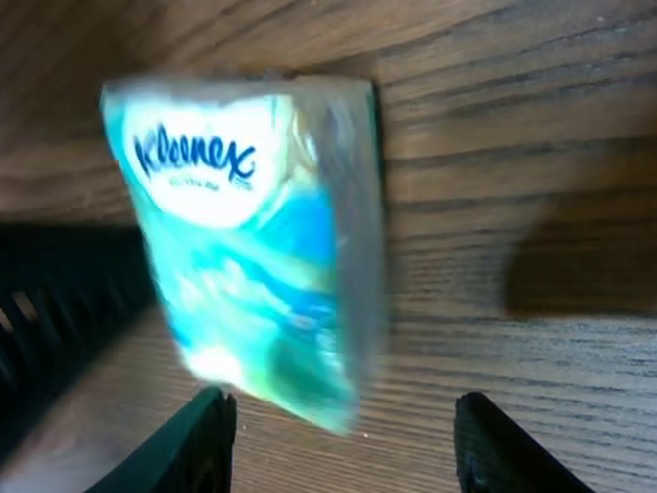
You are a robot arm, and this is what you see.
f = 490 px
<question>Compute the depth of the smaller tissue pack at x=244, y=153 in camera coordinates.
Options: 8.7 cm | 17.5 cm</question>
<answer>8.7 cm</answer>
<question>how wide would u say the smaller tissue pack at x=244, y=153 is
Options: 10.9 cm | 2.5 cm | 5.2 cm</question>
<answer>5.2 cm</answer>
